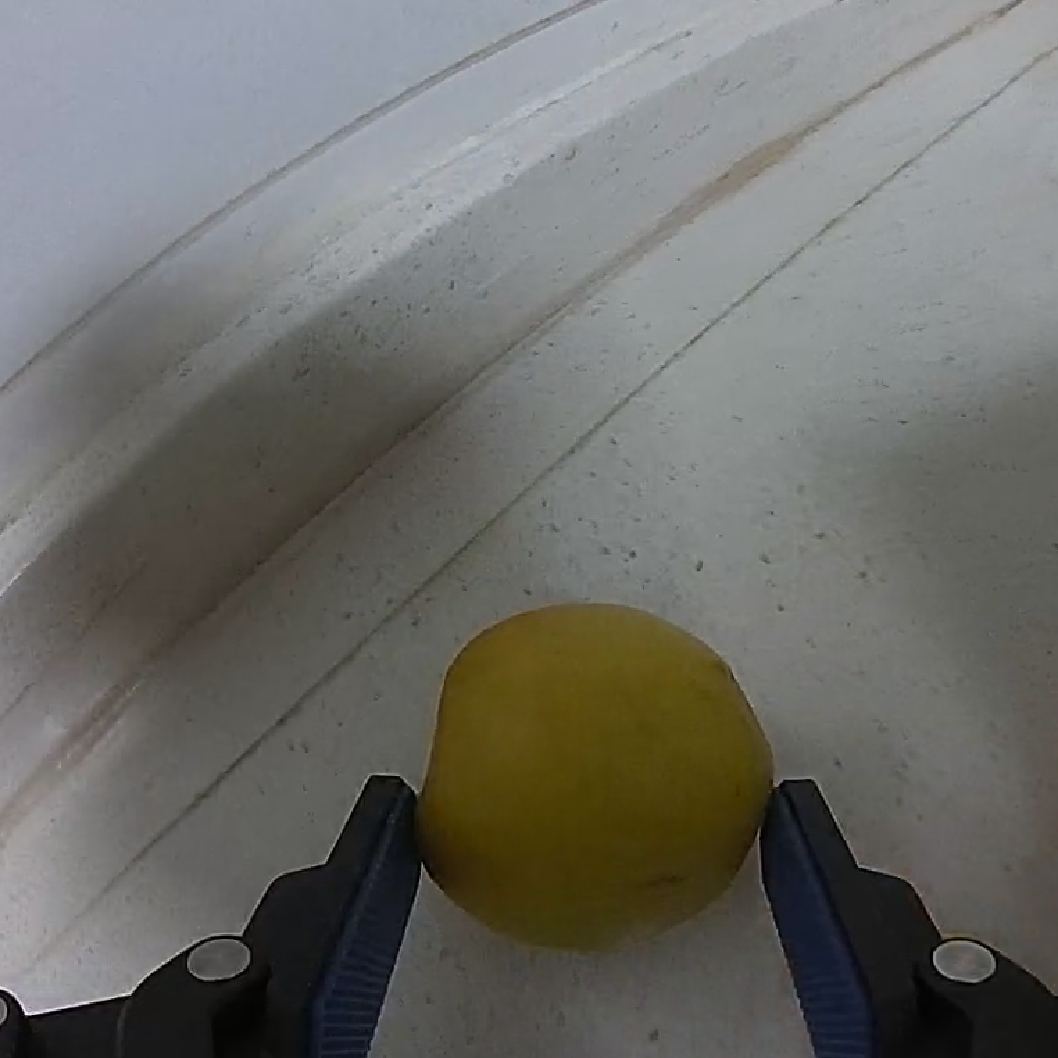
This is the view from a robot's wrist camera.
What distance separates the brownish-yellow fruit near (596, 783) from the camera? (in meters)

Close to 0.10 m.

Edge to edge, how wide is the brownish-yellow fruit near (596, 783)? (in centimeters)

About 4 cm across.

